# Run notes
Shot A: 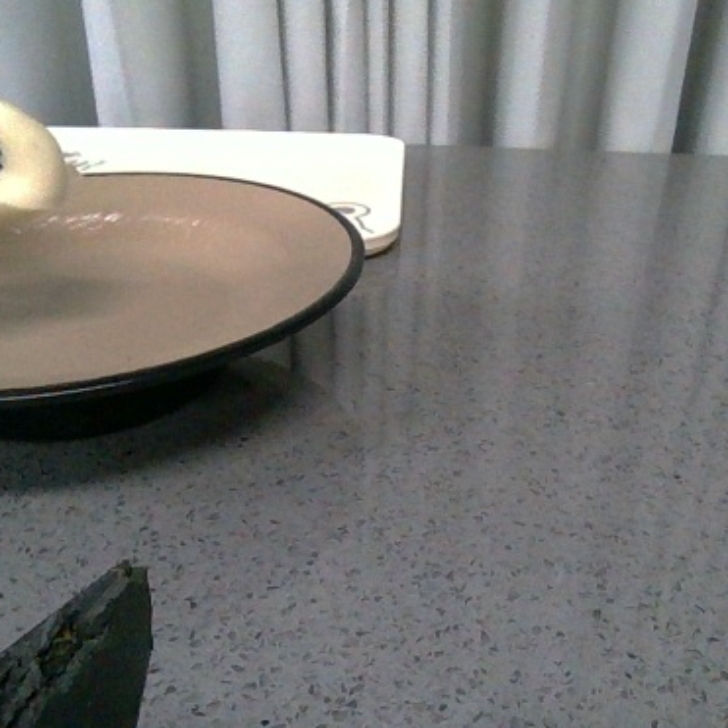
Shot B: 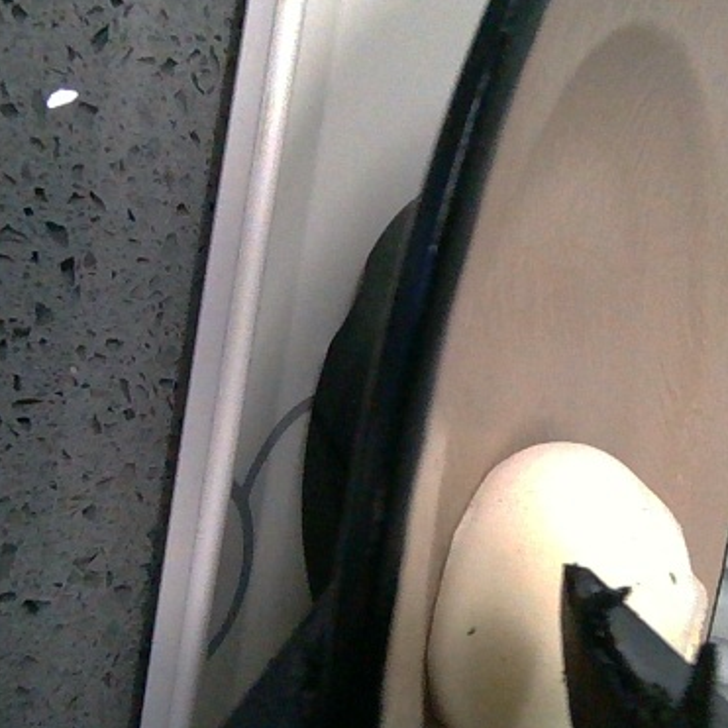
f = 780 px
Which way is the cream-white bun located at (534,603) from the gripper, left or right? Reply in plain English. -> Looks like right.
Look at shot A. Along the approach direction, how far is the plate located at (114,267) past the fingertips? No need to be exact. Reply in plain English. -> About 10 inches, forward only.
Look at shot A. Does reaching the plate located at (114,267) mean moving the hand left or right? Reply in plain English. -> Hmm, left.
